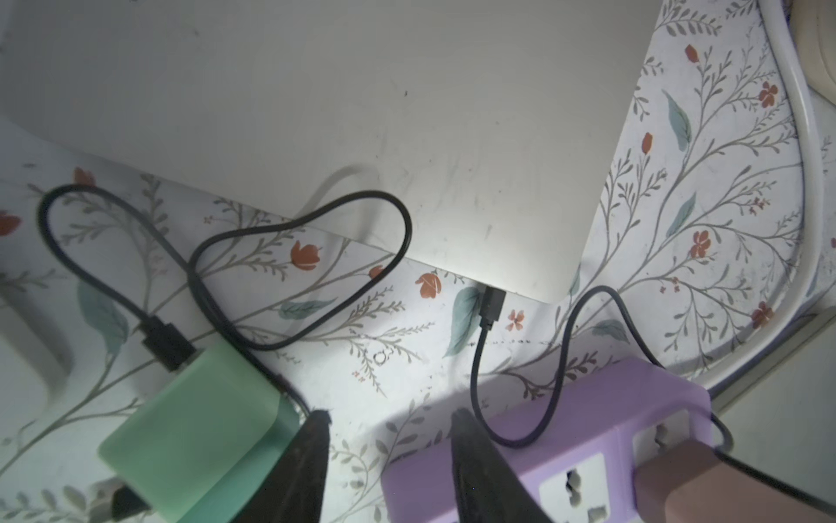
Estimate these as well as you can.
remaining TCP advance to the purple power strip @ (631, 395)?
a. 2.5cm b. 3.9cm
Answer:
b
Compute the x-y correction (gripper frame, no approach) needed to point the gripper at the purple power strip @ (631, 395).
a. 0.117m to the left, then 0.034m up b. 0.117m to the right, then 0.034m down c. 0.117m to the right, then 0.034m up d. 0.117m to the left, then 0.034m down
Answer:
b
